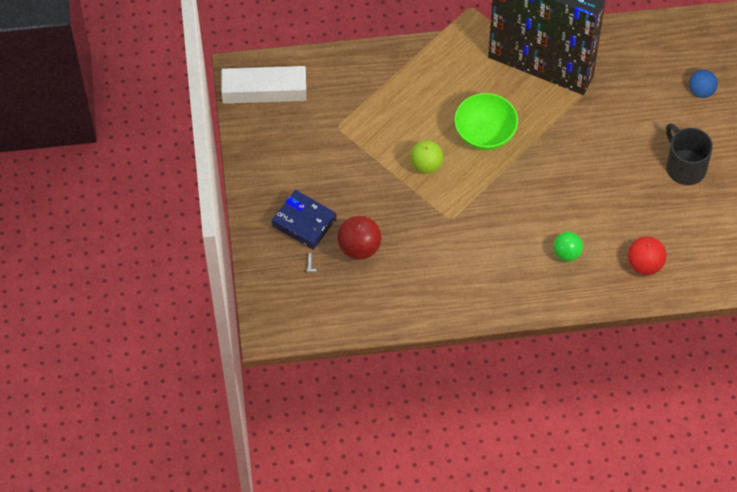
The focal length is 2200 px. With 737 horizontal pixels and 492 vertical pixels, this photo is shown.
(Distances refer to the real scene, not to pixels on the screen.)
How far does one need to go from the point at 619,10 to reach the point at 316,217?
5.469 ft

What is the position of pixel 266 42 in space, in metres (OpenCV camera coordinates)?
(-0.260, -0.515, 5.582)

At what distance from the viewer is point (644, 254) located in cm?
414.9

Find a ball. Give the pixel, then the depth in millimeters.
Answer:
(703, 84), 4342 millimeters

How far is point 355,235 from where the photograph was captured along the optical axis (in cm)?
416.0

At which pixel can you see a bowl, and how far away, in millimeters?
(486, 121), 4360 millimeters

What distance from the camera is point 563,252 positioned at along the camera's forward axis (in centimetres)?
417.6

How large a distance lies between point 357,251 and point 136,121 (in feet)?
4.779

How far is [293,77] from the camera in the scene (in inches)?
171.88

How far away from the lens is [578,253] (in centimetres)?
418.1

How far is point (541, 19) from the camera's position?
166.72 inches

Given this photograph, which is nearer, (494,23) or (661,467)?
(494,23)

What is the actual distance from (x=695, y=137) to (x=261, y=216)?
85.7cm

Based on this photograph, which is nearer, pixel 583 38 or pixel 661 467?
pixel 583 38

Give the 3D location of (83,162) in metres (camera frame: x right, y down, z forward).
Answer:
(-0.702, -0.205, 5.419)

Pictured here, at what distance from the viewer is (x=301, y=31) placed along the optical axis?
5597 millimetres

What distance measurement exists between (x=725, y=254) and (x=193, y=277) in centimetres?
151.9

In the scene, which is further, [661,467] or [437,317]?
[661,467]

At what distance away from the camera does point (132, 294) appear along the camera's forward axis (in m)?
5.247
